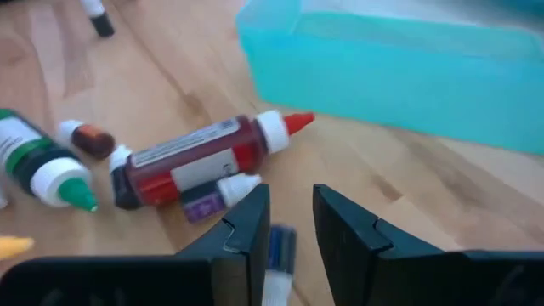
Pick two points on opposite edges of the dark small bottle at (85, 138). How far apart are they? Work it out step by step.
Real span ≈ 1.8 cm
Edge pixels: (81, 148), (92, 125)
Span in pixels = √((92 − 81)² + (148 − 125)²) = 25 px
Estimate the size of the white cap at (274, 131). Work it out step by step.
Real span ≈ 2.6 cm
Edge pixels: (266, 111), (281, 149)
Span in pixels = √((281 − 266)² + (149 − 111)²) = 41 px
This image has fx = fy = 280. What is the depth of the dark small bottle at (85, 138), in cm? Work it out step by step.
Depth = focal length × real span / span in pixels = 280 × 1.8 / 25 = 20.2 cm
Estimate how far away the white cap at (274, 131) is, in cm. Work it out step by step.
Depth = focal length × real span / span in pixels = 280 × 2.6 / 41 = 17.8 cm
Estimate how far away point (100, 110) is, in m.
0.235
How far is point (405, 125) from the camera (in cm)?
20.1
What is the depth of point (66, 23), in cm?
33.9
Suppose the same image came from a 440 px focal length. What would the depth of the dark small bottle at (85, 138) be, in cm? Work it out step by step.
Depth = focal length × real span / span in pixels = 440 × 1.8 / 25 = 31.7 cm
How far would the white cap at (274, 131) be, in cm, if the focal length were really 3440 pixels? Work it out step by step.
Depth = focal length × real span / span in pixels = 3440 × 2.6 / 41 = 218.1 cm
